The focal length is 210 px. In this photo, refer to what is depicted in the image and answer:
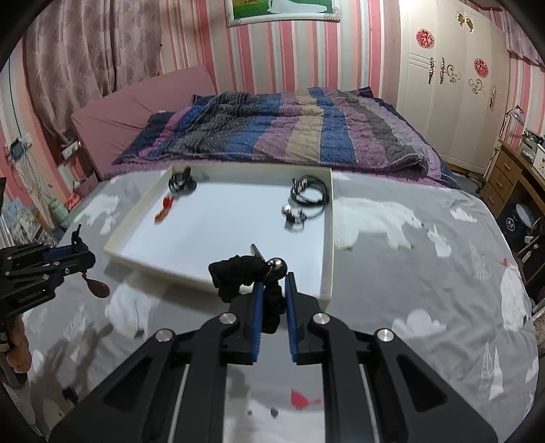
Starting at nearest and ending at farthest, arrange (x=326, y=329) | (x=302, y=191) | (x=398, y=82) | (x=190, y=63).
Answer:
(x=326, y=329) < (x=302, y=191) < (x=398, y=82) < (x=190, y=63)

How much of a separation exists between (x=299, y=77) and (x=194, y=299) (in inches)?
108.12

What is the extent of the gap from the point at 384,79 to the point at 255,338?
9.293ft

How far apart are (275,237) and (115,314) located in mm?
262

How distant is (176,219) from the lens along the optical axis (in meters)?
0.337

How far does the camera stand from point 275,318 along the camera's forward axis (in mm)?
109

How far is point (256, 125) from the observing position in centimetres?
123.6

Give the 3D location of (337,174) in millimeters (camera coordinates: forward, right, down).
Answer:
(399, 129, -99)

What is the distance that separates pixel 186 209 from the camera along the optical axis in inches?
13.91

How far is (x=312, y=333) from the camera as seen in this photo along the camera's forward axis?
0.228 feet

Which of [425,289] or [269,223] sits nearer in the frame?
[425,289]

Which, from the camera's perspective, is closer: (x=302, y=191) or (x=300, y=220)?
(x=300, y=220)

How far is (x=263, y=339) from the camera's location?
199mm

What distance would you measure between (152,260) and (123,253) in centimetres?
7.1

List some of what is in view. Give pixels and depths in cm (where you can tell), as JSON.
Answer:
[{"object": "pendant", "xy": [97, 288]}, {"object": "black ruffled bracelet", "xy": [235, 273]}, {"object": "silver bead", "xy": [277, 264], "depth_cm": 12.2}]

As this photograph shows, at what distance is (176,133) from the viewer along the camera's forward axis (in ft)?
4.323

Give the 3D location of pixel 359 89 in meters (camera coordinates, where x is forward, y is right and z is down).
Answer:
(2.046, 1.072, -1.663)

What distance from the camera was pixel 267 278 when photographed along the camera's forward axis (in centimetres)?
11.8
